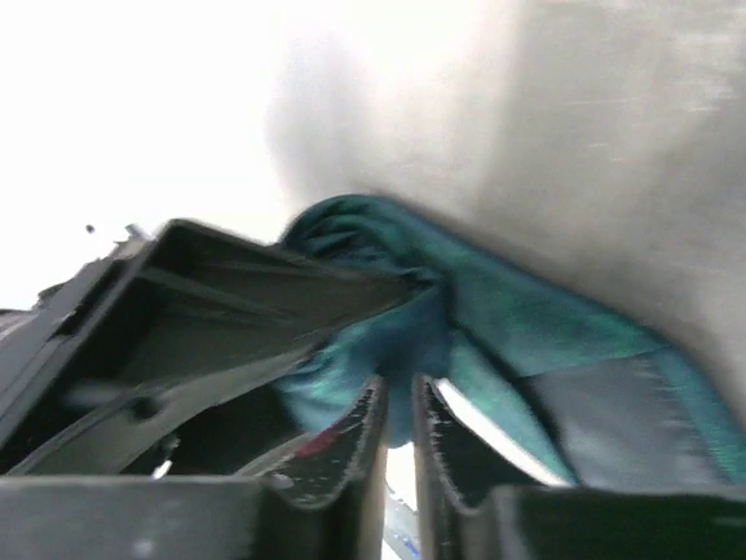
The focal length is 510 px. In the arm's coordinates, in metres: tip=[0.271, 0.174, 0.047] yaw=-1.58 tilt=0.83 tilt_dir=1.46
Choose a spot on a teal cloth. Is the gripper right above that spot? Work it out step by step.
Teal cloth: at (481, 323)
Going straight down, the gripper lands at: (468, 333)
Gap right in the picture ~ 0.003 m
Gap up in the picture ~ 0.007 m
Picture right, in the arm's axes = (cos(yaw), sin(yaw)) = (cos(-1.58), sin(-1.58)) = (-0.009, -1.000)
Picture up, in the arm's axes = (-sin(yaw), cos(yaw)) = (1.000, -0.009)
Move = gap right * picture right + gap up * picture up = 0.003 * (-0.009, -1.000) + 0.007 * (1.000, -0.009) = (0.007, -0.003) m
Goal = tip + move = (0.271, 0.174) + (0.007, -0.003) = (0.278, 0.171) m
Distance to move = sqrt(0.007**2 + (-0.003)**2) = 0.008 m
Lined up (within 0.02 m)? 0.008 < 0.02, so yes
